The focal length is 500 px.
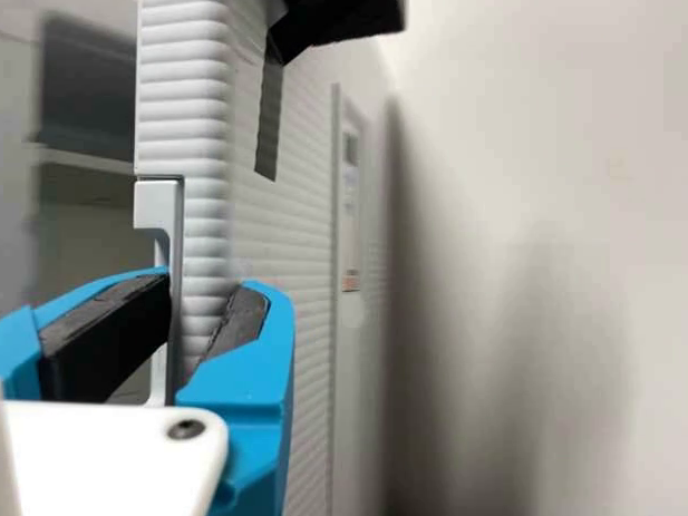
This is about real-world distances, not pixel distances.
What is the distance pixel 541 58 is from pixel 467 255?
170 mm

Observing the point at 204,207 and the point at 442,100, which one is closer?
the point at 204,207

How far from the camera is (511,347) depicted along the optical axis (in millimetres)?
409

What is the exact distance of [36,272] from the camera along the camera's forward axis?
0.273m

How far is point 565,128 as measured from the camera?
39.9 cm

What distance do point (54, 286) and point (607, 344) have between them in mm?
376

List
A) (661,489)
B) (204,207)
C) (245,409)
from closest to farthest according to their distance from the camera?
1. (245,409)
2. (204,207)
3. (661,489)

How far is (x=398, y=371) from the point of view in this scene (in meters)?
0.444

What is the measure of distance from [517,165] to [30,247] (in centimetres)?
34.8

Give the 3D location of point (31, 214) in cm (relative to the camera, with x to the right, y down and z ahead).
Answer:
(-16.8, -2.3, 27.1)

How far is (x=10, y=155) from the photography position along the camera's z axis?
0.264 metres

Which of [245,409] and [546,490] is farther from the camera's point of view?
[546,490]

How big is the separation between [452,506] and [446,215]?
24.2cm

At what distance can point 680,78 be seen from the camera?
36.9 cm

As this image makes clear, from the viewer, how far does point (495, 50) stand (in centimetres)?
42.6

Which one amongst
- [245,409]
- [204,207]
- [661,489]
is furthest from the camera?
[661,489]

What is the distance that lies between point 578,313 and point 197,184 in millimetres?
348

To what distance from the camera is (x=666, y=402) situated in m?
0.366

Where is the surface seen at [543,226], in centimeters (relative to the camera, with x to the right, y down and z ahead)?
(15.9, -2.5, 40.2)

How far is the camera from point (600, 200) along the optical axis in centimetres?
38.6

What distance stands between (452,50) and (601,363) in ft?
0.933

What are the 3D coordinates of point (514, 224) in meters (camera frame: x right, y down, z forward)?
(0.139, -0.027, 0.411)
